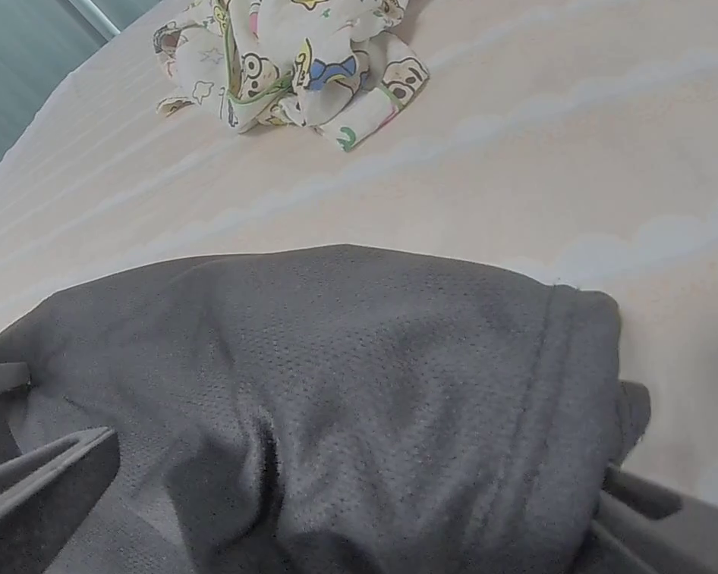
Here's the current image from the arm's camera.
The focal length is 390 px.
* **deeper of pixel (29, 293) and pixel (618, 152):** pixel (29, 293)
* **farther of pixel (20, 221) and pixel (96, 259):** pixel (20, 221)
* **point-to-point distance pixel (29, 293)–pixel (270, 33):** 336 millimeters
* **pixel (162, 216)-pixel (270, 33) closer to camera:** pixel (270, 33)
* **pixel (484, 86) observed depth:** 180 millimeters
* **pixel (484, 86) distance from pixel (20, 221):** 623 millimeters
